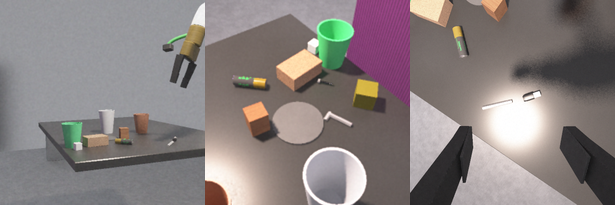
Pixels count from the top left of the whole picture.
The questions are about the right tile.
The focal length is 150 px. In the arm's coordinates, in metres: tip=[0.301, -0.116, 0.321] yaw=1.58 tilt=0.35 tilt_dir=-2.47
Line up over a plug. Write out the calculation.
Plug: pixel (531, 96)
Spot straight below the gripper: (524, 106)
Offset right in the image ~ 0.013 m
Offset up in the image ~ 0.025 m
Image right, in the arm's axes = (cos(yaw), sin(yaw)) = (cos(1.58), sin(1.58)) = (-0.009, 1.000)
Image up, in the arm's axes = (-sin(yaw), cos(yaw)) = (-1.000, -0.009)
Move = offset right * image right + offset up * image up = 0.013 * (-0.009, 1.000) + 0.025 * (-1.000, -0.009) = (-0.025, 0.013) m
New position = tip + move = (0.301, -0.116) + (-0.025, 0.013) = (0.276, -0.103) m
Distance to move = sqrt((-0.025)**2 + 0.013**2) = 0.028 m
Lined up before the move (within 0.02 m)? 0.028 >= 0.02, so no
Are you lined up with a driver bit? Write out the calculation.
Driver bit: pixel (497, 105)
Spot straight below the gripper: (524, 106)
Offset right in the image ~ -0.065 m
Offset up in the image ~ 0.003 m
Image right, in the arm's axes = (cos(yaw), sin(yaw)) = (cos(1.58), sin(1.58)) = (-0.009, 1.000)
Image up, in the arm's axes = (-sin(yaw), cos(yaw)) = (-1.000, -0.009)
Move = offset right * image right + offset up * image up = -0.065 * (-0.009, 1.000) + 0.003 * (-1.000, -0.009) = (-0.002, -0.065) m
New position = tip + move = (0.301, -0.116) + (-0.002, -0.065) = (0.299, -0.181) m
Distance to move = sqrt((-0.002)**2 + (-0.065)**2) = 0.065 m
Lined up (within 0.02 m)? 0.065 >= 0.02, so no
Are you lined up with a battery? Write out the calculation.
Battery: pixel (460, 41)
Spot straight below the gripper: (524, 106)
Offset right in the image ~ -0.153 m
Offset up in the image ~ 0.151 m
Image right, in the arm's axes = (cos(yaw), sin(yaw)) = (cos(1.58), sin(1.58)) = (-0.009, 1.000)
Image up, in the arm's axes = (-sin(yaw), cos(yaw)) = (-1.000, -0.009)
Move = offset right * image right + offset up * image up = -0.153 * (-0.009, 1.000) + 0.151 * (-1.000, -0.009) = (-0.150, -0.154) m
New position = tip + move = (0.301, -0.116) + (-0.150, -0.154) = (0.151, -0.270) m
Distance to move = sqrt((-0.150)**2 + (-0.154)**2) = 0.215 m
Lined up (within 0.02 m)? 0.215 >= 0.02, so no
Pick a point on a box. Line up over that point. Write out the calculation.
Box: pixel (430, 7)
Spot straight below the gripper: (524, 106)
Offset right in the image ~ -0.217 m
Offset up in the image ~ 0.230 m
Image right, in the arm's axes = (cos(yaw), sin(yaw)) = (cos(1.58), sin(1.58)) = (-0.009, 1.000)
Image up, in the arm's axes = (-sin(yaw), cos(yaw)) = (-1.000, -0.009)
Move = offset right * image right + offset up * image up = -0.217 * (-0.009, 1.000) + 0.230 * (-1.000, -0.009) = (-0.228, -0.219) m
New position = tip + move = (0.301, -0.116) + (-0.228, -0.219) = (0.073, -0.335) m
Distance to move = sqrt((-0.228)**2 + (-0.219)**2) = 0.316 m
Lined up before the move (within 0.02 m)? 0.316 >= 0.02, so no
